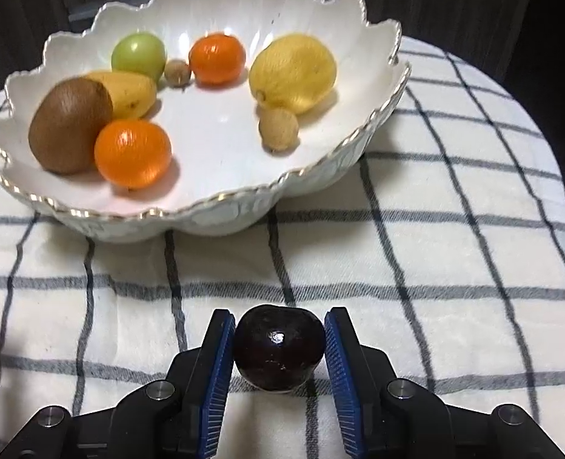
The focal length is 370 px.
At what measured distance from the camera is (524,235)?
20.3 centimetres

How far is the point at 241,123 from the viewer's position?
256 millimetres

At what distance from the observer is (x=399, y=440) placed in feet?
0.21

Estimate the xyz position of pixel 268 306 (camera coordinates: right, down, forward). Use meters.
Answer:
(-0.005, 0.025, 0.120)

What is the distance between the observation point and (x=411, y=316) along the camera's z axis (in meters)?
0.18

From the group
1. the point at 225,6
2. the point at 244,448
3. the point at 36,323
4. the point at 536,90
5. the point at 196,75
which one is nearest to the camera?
the point at 244,448

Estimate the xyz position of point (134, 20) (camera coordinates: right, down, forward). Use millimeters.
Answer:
(-139, -195, 291)

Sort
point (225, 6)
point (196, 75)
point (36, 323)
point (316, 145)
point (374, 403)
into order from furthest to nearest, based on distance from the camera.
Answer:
point (225, 6), point (196, 75), point (316, 145), point (36, 323), point (374, 403)

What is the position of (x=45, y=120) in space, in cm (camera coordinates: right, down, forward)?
(-14.2, -6.5, 18.5)

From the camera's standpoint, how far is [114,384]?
0.516 feet

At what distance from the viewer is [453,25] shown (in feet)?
2.11

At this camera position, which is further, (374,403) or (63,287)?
(63,287)

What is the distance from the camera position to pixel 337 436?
144mm

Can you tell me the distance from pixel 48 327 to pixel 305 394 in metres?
0.14

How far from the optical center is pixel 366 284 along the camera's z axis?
18.9 cm

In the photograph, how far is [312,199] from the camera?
0.737 feet

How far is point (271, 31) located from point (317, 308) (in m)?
0.25

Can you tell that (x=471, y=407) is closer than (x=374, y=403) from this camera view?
No

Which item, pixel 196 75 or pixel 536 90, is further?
pixel 536 90

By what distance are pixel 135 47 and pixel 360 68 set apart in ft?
0.58

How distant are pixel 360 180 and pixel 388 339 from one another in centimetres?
10.5

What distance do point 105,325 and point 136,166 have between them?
0.09m

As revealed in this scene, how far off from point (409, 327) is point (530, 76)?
0.70 metres
